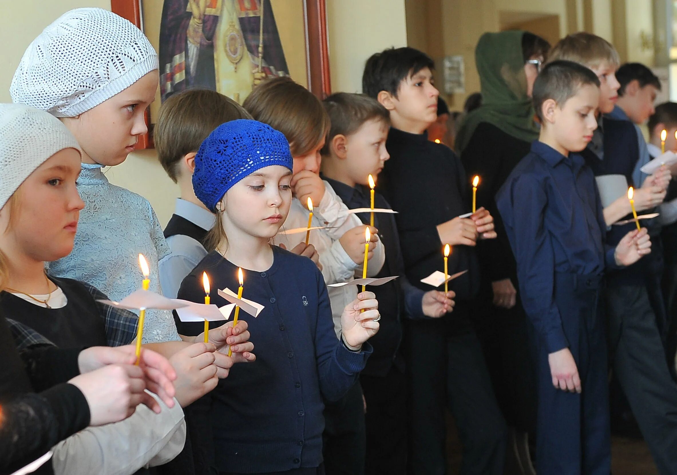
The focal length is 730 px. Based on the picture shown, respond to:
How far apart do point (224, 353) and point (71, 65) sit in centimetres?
75

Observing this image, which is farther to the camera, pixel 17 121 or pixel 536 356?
pixel 536 356

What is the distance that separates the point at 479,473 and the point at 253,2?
2.11 metres

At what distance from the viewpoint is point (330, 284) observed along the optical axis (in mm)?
2391

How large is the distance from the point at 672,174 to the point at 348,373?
9.52ft

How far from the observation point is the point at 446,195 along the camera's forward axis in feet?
10.2

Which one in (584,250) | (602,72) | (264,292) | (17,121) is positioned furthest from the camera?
(602,72)

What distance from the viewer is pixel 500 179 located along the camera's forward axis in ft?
12.1

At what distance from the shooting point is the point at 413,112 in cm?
320

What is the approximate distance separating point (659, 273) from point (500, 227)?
89 centimetres

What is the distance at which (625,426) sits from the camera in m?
4.32

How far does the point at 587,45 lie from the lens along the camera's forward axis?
3.74 metres

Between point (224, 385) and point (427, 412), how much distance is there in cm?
131

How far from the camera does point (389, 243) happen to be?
2.86 meters

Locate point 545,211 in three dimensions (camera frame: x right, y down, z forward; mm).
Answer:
(861, -107, 3049)

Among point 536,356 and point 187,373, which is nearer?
point 187,373

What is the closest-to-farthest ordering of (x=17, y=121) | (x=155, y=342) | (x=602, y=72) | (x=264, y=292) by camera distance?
(x=17, y=121) → (x=155, y=342) → (x=264, y=292) → (x=602, y=72)

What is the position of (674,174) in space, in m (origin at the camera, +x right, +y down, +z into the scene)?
(1.85, -0.35, 4.03)

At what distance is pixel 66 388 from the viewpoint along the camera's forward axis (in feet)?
3.53

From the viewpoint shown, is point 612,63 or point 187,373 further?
point 612,63

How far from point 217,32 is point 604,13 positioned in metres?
6.14

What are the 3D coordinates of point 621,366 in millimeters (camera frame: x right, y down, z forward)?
(1241, 564, 3203)

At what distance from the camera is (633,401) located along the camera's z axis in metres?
3.17
